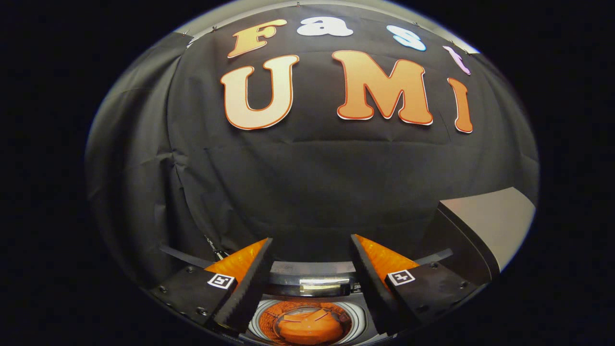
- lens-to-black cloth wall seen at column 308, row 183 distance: 582 mm
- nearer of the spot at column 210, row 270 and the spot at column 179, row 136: the spot at column 210, row 270
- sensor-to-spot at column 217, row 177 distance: 633 mm
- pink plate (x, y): not in the image
